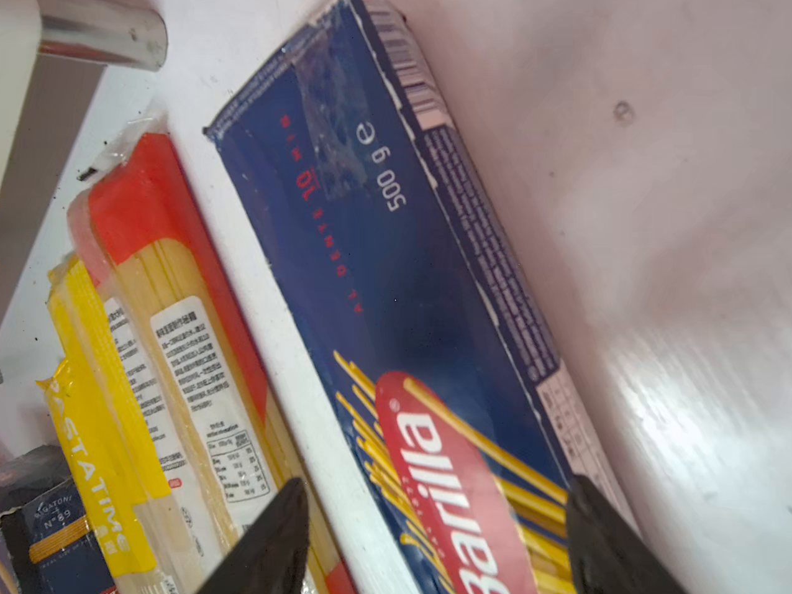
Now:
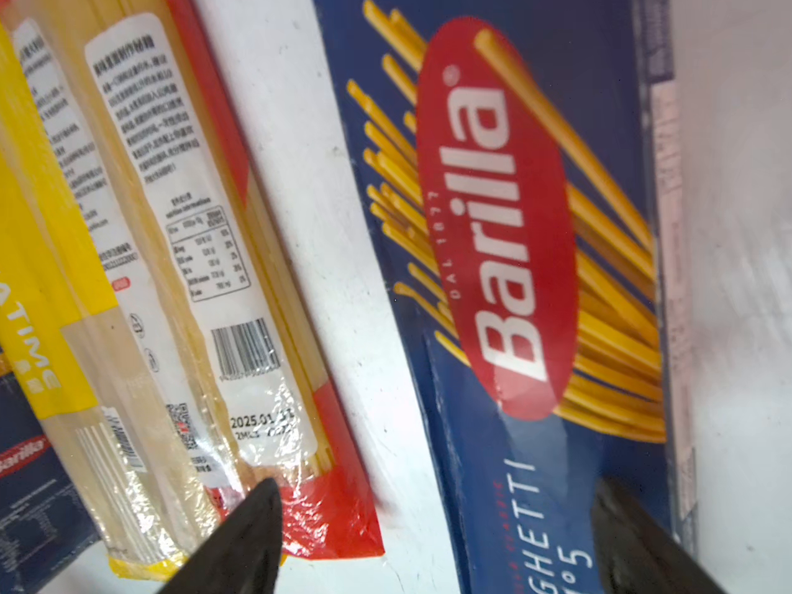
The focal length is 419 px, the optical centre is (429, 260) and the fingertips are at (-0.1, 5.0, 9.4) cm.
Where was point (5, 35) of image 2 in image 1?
[99, 301]
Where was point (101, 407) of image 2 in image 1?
[161, 572]
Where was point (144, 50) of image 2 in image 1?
[189, 322]
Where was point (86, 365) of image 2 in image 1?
[149, 536]
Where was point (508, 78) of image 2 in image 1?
[431, 407]
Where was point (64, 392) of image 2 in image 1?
[133, 555]
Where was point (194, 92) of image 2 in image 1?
[224, 344]
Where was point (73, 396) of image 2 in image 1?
[139, 559]
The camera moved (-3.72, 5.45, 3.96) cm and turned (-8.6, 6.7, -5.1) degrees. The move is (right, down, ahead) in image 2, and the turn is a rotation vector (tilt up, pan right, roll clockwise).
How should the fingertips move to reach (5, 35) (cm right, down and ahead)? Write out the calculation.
In image 1: (99, 301)
Lens distortion: small, but non-square pixels can throw off triangulation
Depth ≈ 17.4 cm
Right of the camera ≈ -17.7 cm
Down from the camera ≈ -8.8 cm
From the fingertips = (right, down, depth) - fingertips = (-17.7, -8.8, 17.4) - (-0.1, 5.0, 9.4) = (-17.6, -13.8, 8.0) cm
Between the fingers? no
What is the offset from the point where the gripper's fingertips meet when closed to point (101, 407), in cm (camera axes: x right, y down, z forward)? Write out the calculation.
In image 1: (161, 572)
Lens distortion: small, but non-square pixels can throw off triangulation
Depth ≈ 22.9 cm
Right of the camera ≈ -17.9 cm
Down from the camera ≈ 7.6 cm
From the fingertips = (right, down, depth) - fingertips = (-17.9, 7.6, 22.9) - (-0.1, 5.0, 9.4) = (-17.8, 2.6, 13.5) cm
Between the fingers? no
